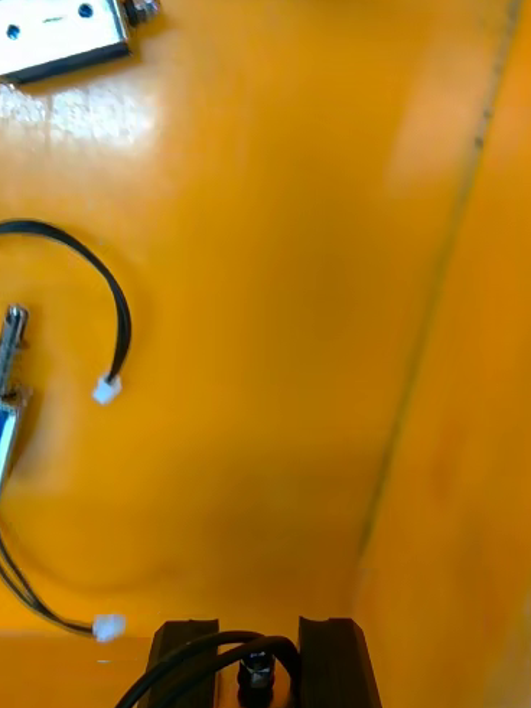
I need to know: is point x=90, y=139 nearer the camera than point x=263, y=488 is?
Yes
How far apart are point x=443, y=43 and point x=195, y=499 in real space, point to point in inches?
roughly 5.5 inches
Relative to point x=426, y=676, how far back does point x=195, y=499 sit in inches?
That's about 1.1 inches.
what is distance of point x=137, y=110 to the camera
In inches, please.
I'd say 5.3 inches.
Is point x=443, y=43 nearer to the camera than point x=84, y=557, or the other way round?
Point x=443, y=43 is nearer the lens.
